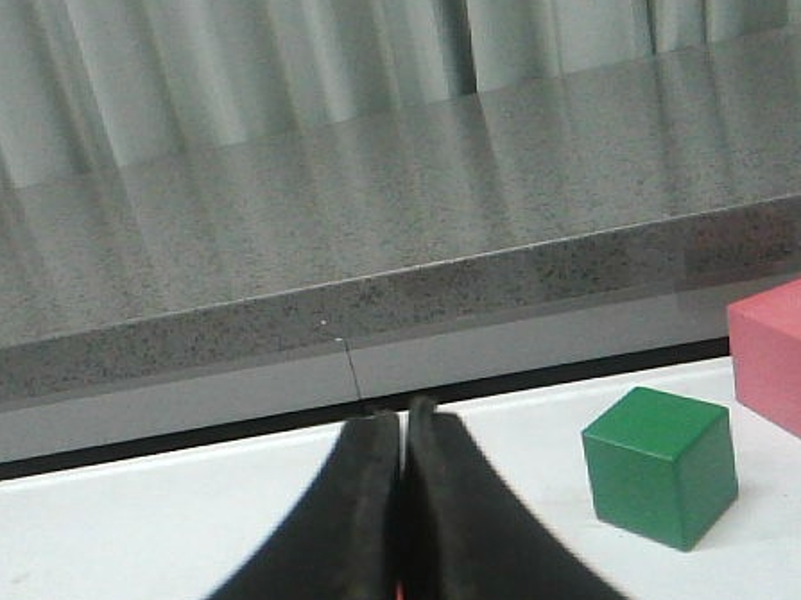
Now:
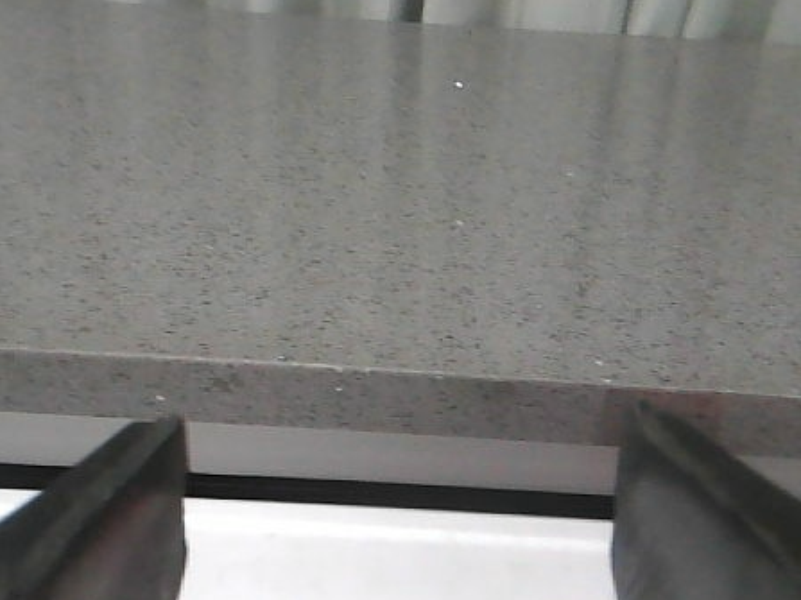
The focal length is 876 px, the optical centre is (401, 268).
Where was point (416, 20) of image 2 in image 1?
[472, 92]
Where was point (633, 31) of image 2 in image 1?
[662, 49]
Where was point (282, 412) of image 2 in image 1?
[417, 313]
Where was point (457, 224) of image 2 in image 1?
[530, 177]
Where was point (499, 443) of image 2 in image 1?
[599, 304]
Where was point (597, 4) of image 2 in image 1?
[623, 35]
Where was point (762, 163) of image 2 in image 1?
[788, 87]
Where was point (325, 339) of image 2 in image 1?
[437, 250]
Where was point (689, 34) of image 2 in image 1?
[713, 38]
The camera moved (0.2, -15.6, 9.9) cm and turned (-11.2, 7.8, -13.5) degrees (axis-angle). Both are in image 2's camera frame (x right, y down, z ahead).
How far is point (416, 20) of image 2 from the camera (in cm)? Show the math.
Same point in image 1: (472, 92)
Lens distortion: small
Corrected for the turn = (472, 92) rotated by (11.2, -7.8, 13.5) degrees = (416, -84)
Disparity in y = -84 - 20 = -104 px
Pixels from centre = -84 - 268 = -352 px
Depth = (focal length · move down - pixels from centre · move ahead) / disparity = (876 · (-15.6) - (-352) · 9.9) / (-104) = (-13665.6 - (-3484.8)) / (-104) = -10180.8 / (-104) = 97.9 cm
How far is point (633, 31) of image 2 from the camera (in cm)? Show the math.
Same point in image 1: (662, 49)
Lens distortion: small
Corrected for the turn = (662, 49) rotated by (11.2, -7.8, 13.5) degrees = (614, -75)
Disparity in y = -75 - 31 = -106 px
Pixels from centre = -75 - 268 = -343 px
Depth = (focal length · move down - pixels from centre · move ahead) / disparity = (876 · (-15.6) - (-343) · 9.9) / (-106) = (-13665.6 - (-3395.7)) / (-106) = -10269.9 / (-106) = 96.9 cm
